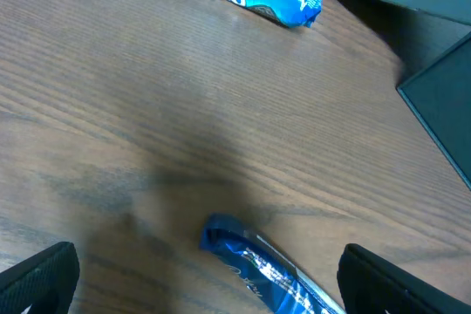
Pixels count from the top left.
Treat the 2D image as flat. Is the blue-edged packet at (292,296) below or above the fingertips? Below
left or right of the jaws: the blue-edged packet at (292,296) Right
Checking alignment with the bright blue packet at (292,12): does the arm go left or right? Right
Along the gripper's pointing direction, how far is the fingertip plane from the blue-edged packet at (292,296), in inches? ~1.8 inches
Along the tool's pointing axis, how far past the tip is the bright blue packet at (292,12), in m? ~0.236 metres
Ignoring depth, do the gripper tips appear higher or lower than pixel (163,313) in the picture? Higher
